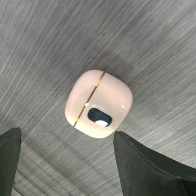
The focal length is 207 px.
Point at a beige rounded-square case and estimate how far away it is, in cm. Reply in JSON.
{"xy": [98, 103], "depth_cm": 14.6}
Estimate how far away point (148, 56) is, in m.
0.140
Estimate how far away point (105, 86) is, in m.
0.141
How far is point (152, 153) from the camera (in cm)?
9.8
